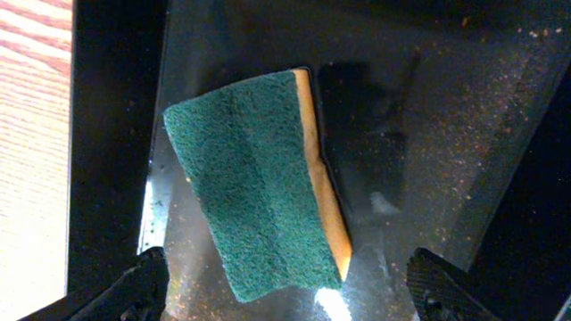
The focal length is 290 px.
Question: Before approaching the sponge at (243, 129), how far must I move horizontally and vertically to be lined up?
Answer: 16 mm to the left and 35 mm up.

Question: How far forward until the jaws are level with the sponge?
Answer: ~31 mm.

